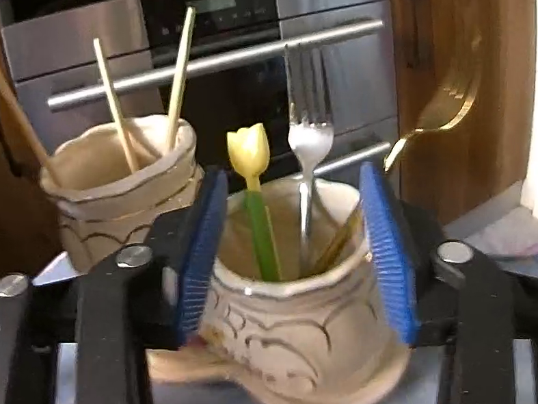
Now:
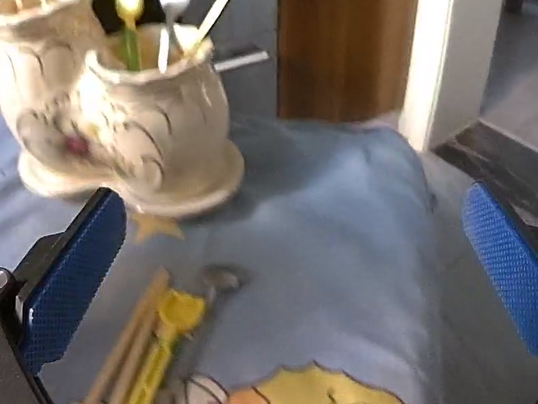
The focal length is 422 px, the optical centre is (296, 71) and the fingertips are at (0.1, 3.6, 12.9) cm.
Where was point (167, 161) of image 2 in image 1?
[323, 374]
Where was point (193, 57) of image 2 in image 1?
[352, 241]
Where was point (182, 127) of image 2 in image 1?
[344, 336]
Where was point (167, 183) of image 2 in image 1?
[319, 389]
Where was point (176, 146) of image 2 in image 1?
[335, 359]
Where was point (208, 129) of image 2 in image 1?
[374, 327]
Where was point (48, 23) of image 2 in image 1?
[135, 196]
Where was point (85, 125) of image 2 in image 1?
[203, 329]
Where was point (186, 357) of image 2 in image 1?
out of view
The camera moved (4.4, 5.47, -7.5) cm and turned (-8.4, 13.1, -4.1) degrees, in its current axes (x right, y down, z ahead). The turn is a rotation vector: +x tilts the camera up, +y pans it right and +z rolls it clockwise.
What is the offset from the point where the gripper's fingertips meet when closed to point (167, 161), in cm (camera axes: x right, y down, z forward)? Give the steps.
Same point in image 1: (323, 374)
Lens distortion: too large to triangulate
Estimated depth ≈ 24.1 cm
Right of the camera ≈ -7.7 cm
Down from the camera ≈ 5.4 cm
From the fingertips = (right, down, depth) − fingertips = (-7.7, 5.4, 24.1) − (0.1, 3.6, 12.9) = (-7.8, 1.8, 11.2) cm
Is that point where the fingertips would close? no
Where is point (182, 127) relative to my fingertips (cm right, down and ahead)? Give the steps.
Same point in image 1: (344, 336)
Lens distortion: too large to triangulate
Estimated depth ≈ 24.0 cm
Right of the camera ≈ -6.7 cm
Down from the camera ≈ 3.3 cm
From the fingertips = (right, down, depth) − fingertips = (-6.7, 3.3, 24.0) − (0.1, 3.6, 12.9) = (-6.8, -0.3, 11.1) cm
Is that point where the fingertips would close? no
